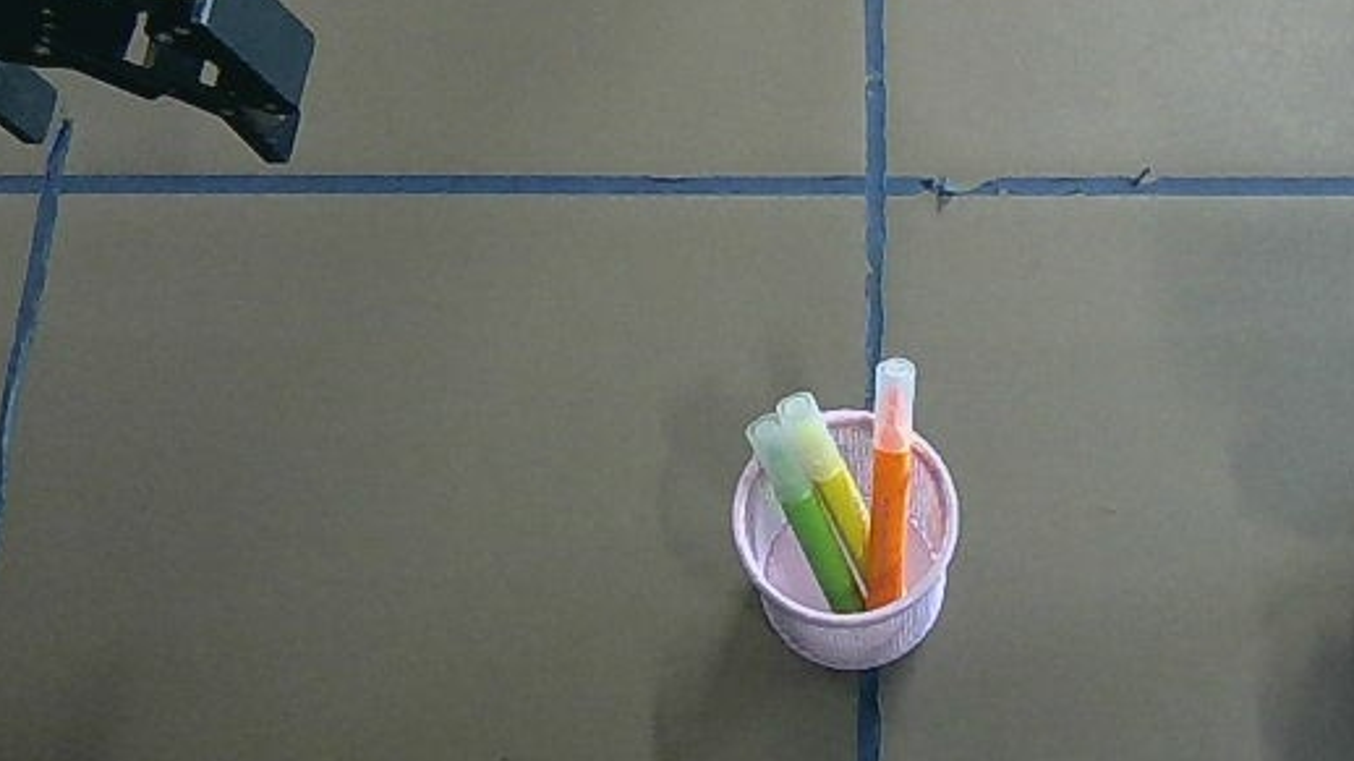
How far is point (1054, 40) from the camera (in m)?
0.93
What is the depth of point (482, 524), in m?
0.83
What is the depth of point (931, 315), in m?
0.87
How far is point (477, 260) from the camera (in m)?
0.88
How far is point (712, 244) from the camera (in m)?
0.89
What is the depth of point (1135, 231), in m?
0.89
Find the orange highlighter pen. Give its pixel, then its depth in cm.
(890, 435), 74.0 cm
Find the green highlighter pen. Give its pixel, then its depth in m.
(780, 458), 0.742 m
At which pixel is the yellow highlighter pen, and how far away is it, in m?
(822, 451), 0.750 m
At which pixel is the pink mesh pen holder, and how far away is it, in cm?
(903, 636), 80.4 cm
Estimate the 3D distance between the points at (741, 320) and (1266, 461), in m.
0.26
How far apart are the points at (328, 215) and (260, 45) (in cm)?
34.8
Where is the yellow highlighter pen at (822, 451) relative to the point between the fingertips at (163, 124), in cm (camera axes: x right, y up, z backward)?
22.4, -11.7, -11.1
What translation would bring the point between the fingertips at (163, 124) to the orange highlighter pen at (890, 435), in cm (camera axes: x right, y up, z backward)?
25.3, -11.0, -10.1
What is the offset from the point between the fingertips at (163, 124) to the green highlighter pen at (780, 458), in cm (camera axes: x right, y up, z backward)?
20.8, -12.0, -10.4
